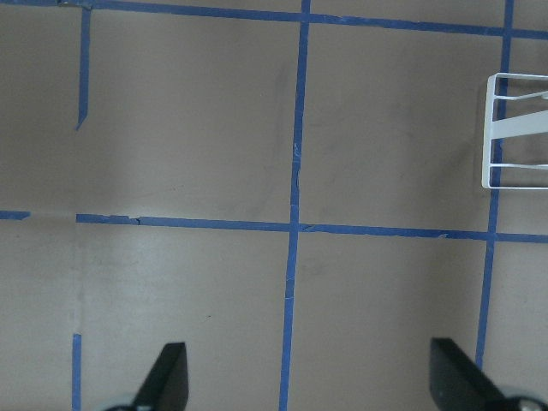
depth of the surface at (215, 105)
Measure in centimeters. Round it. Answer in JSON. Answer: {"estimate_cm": 45}
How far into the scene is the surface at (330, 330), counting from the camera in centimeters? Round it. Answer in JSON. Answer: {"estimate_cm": 48}
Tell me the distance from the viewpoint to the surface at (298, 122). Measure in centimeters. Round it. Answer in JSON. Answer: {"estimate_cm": 46}
